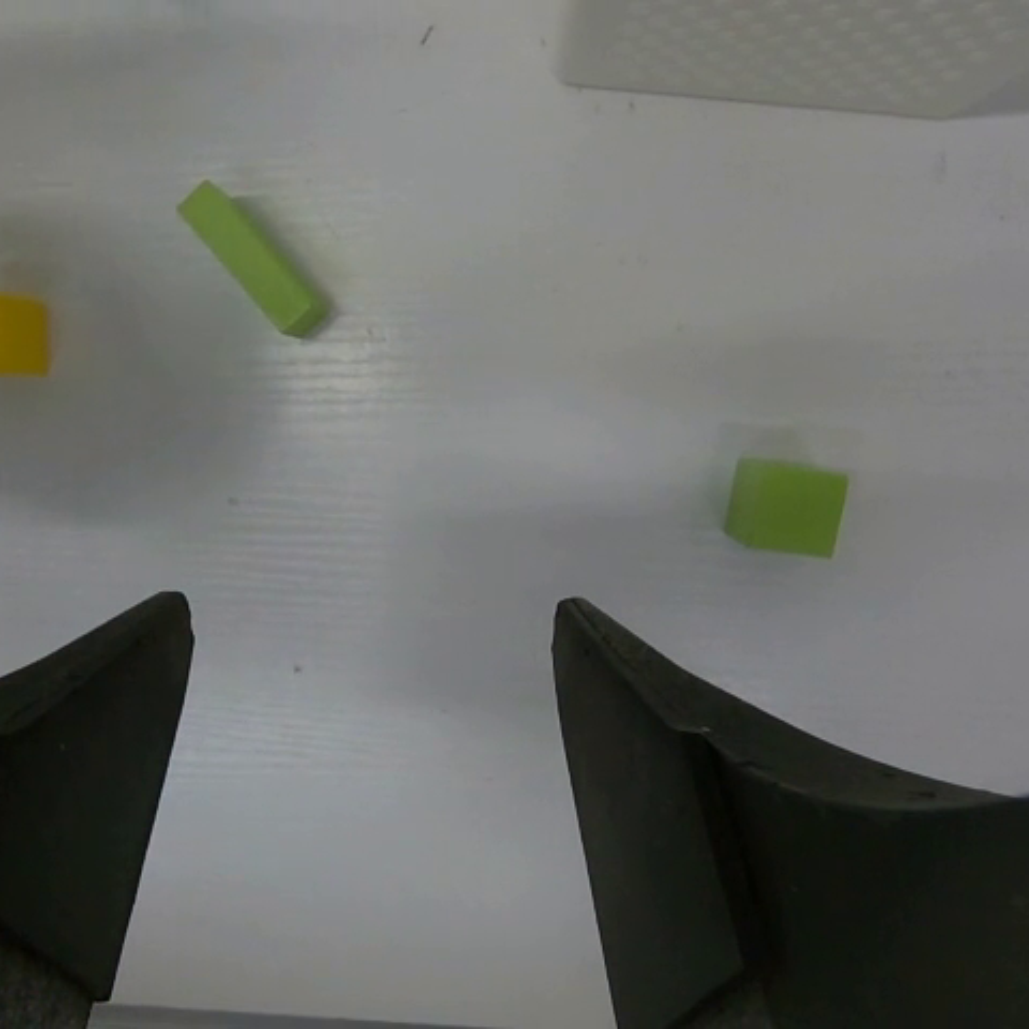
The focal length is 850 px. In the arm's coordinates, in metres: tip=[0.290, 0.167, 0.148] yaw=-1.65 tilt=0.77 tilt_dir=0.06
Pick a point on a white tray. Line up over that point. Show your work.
White tray: pixel (811, 52)
Going straight down, the gripper lands at: (441, 520)
Error right in the picture ≈ 0.098 m
Error up in the picture ≈ 0.128 m
Picture right, in the arm's axes = (cos(yaw), sin(yaw)) = (cos(-1.65), sin(-1.65)) = (-0.079, -0.997)
Picture up, in the arm's axes = (-sin(yaw), cos(yaw)) = (0.997, -0.079)
Move = error right · picture right + error up · picture up = 0.098 · (-0.079, -0.997) + 0.128 · (0.997, -0.079) = (0.120, -0.108) m
Target = tip + move = (0.290, 0.167) + (0.120, -0.108) = (0.410, 0.059) m
Length of the move = √(0.120² + (-0.108)²) = 0.161 m
Lined up to begin with (within 0.02 m)? 0.161 ≥ 0.02, so no
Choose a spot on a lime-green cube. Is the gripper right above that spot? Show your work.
Lime-green cube: pixel (787, 509)
Going straight down, the gripper lands at: (441, 520)
Error right in the picture ≈ 0.104 m
Error up in the picture ≈ 0.008 m
Picture right, in the arm's axes = (cos(yaw), sin(yaw)) = (cos(-1.65), sin(-1.65)) = (-0.079, -0.997)
Picture up, in the arm's axes = (-sin(yaw), cos(yaw)) = (0.997, -0.079)
Move = error right · picture right + error up · picture up = 0.104 · (-0.079, -0.997) + 0.008 · (0.997, -0.079) = (0.000, -0.104) m
Target = tip + move = (0.290, 0.167) + (0.000, -0.104) = (0.290, 0.063) m
Length of the move = √(0.000² + (-0.104)²) = 0.104 m
Lined up (within 0.02 m)? 0.104 ≥ 0.02, so no
